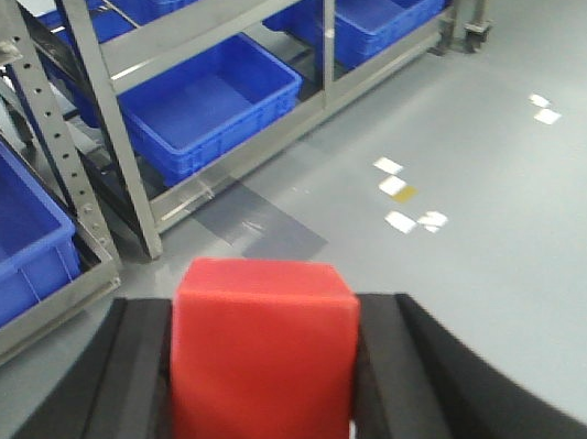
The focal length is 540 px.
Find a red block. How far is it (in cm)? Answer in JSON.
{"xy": [265, 329], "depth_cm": 9.7}
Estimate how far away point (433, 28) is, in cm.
188.1
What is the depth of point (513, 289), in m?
1.20
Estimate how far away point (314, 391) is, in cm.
10.2
